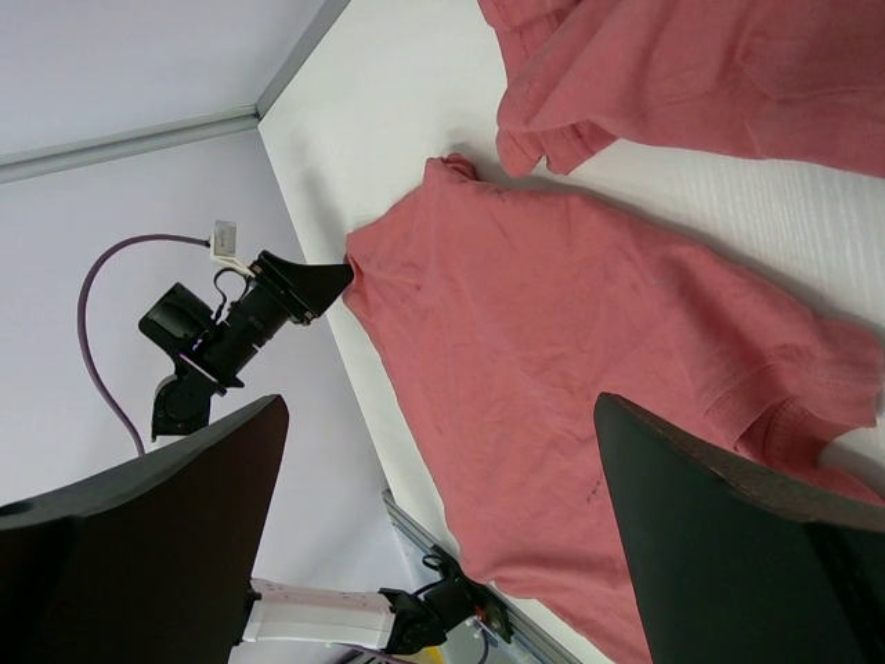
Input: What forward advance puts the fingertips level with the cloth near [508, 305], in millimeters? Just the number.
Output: 194
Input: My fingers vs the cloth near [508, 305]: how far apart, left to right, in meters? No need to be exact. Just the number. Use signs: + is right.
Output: 0.05
